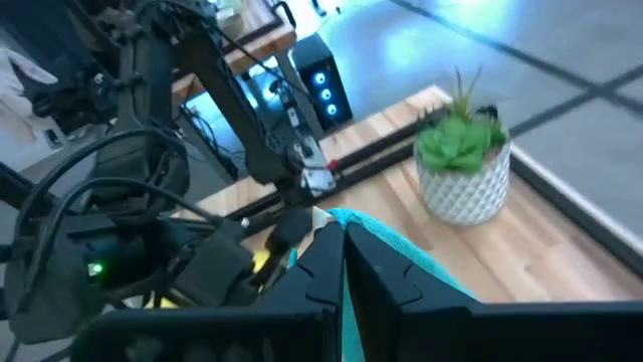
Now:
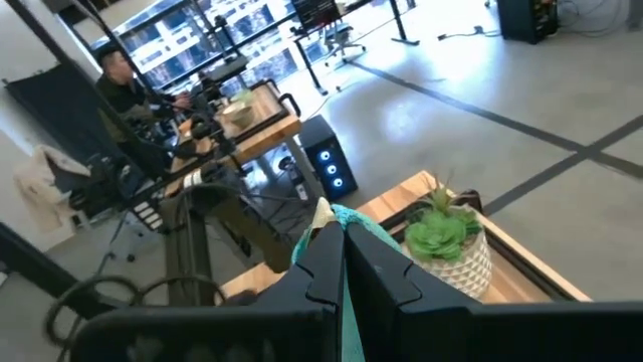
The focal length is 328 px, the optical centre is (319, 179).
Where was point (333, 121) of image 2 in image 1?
[330, 43]
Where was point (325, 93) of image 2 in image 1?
[323, 13]
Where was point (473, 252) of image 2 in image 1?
[495, 166]
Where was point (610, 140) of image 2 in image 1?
[626, 79]
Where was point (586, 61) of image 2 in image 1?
out of view
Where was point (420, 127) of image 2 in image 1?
[424, 55]
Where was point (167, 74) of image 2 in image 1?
out of view
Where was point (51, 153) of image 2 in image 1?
[17, 59]
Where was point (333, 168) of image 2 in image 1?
[327, 93]
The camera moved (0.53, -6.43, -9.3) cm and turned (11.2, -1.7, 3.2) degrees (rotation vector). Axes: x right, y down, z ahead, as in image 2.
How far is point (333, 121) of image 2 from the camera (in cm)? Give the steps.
Same point in image 1: (330, 43)
Lens distortion: small
With the camera's turn undone = (330, 43) rotated by (-11.2, 1.7, -3.2) degrees = (333, 113)
Shift in y = 113 − 121 = -8 px, too small to triangulate
Depth ≈ 370.9 cm
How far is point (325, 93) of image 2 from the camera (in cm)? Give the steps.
Same point in image 1: (323, 13)
Lens distortion: small
With the camera's turn undone = (323, 13) rotated by (-11.2, 1.7, -3.2) degrees = (325, 87)
Shift in y = 87 − 93 = -6 px, too small to triangulate
Depth ≈ 449.7 cm
